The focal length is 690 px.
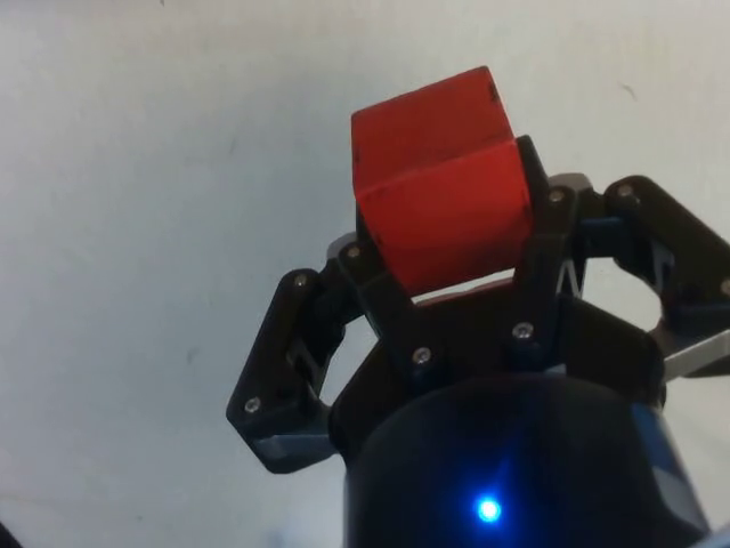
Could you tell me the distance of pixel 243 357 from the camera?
1.688ft

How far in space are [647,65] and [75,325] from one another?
402mm

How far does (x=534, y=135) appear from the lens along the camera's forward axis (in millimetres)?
411

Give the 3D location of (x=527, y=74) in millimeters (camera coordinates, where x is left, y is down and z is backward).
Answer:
(-89, -118, -388)

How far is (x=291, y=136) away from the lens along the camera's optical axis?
405mm

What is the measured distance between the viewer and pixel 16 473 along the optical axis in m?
0.588

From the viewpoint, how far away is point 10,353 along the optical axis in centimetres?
50.3

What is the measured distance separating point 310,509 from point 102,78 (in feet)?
1.373

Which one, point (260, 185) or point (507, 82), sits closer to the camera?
point (507, 82)

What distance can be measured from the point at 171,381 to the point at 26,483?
0.185 m

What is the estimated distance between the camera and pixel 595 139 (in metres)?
0.415

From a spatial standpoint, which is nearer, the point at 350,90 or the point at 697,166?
the point at 350,90

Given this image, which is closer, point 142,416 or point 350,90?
point 350,90

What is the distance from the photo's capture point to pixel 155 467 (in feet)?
1.935

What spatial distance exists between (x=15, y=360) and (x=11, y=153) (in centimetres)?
17.3

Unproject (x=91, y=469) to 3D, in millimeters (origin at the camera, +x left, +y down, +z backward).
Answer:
(232, 154, -589)

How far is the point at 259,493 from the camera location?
0.619 m
